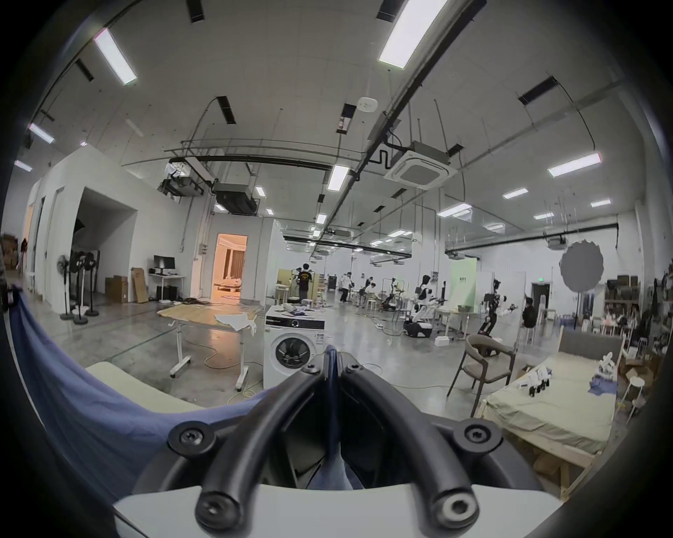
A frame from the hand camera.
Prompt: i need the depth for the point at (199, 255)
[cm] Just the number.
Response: 558.8

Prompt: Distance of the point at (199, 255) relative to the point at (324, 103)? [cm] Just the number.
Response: 584.5

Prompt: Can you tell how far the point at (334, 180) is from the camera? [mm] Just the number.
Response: 4141

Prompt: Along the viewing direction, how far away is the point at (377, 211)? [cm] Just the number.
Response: 918.5

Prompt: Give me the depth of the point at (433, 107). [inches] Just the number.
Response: 127.4

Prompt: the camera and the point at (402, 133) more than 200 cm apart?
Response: yes

